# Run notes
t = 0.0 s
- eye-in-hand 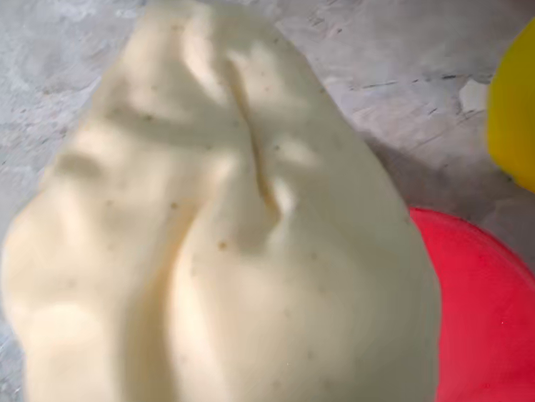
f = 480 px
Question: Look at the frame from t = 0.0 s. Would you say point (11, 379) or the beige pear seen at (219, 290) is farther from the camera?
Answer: I think point (11, 379).

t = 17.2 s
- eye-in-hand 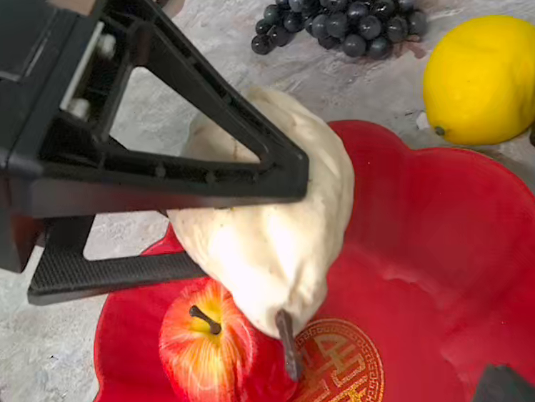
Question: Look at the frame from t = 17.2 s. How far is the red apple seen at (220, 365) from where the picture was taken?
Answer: Around 234 mm.

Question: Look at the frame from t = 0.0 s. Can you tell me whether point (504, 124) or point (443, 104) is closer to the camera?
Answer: Pretty sure it's point (504, 124).

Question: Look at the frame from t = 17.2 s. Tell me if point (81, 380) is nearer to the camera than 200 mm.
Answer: nope

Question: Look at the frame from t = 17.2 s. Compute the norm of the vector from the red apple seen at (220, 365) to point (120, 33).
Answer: About 156 mm, straight-line.

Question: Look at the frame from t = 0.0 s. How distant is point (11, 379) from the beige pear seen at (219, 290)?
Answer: Straight line: 316 mm.

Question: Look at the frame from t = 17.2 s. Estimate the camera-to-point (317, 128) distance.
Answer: Close to 180 mm.

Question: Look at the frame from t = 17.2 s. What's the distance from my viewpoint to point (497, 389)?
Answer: 96 mm.

